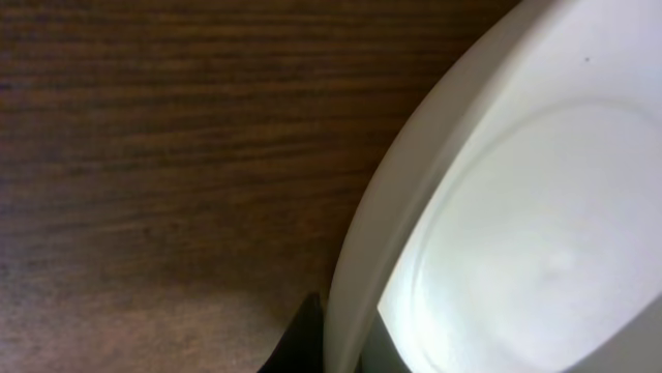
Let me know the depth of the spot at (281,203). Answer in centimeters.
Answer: around 9.1 cm
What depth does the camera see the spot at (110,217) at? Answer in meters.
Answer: around 0.081 m
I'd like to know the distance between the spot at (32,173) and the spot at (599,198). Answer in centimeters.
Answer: around 16.3 cm
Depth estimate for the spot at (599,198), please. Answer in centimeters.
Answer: around 11.3 cm
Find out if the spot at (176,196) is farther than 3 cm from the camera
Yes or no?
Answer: yes
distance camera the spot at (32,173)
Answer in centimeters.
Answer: around 7.4 cm
